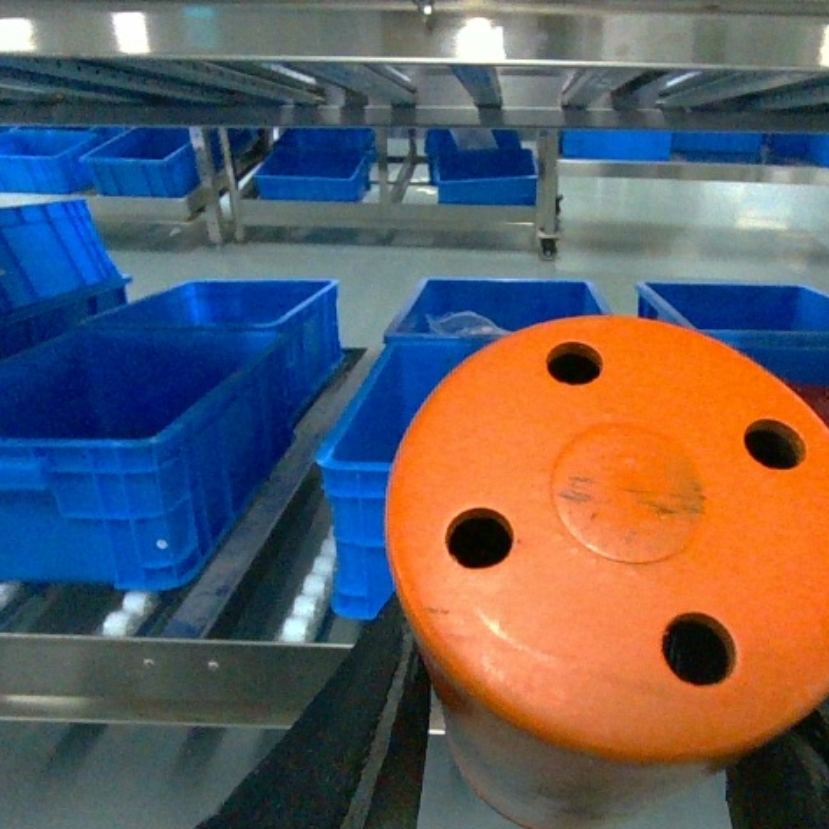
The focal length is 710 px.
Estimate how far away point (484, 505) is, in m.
0.065
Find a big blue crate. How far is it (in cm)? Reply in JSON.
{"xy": [99, 456], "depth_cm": 62.9}
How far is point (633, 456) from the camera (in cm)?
6.5
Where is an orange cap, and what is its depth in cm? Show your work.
Location: (631, 542)
Opposite edges: (630, 318), (630, 761)
Apparent size = 761 − 318 = 443 px
Real size ≈ 4.2 cm
Distance = focal length × real size / apparent size = 710 × 4.2 / 443 = 6.7 cm
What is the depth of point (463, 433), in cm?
6.7
